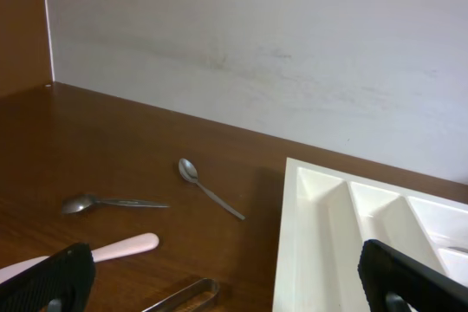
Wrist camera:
> How far ahead of the fingertips, in the direction they point, is the slim silver utensil at pixel (188,172)?
1. 16 cm
2. 31 cm
2
> What is the lateral distance, with direction, from the gripper tips to the slim silver utensil at pixel (188,172)?
1. 6 cm left
2. 6 cm right
1
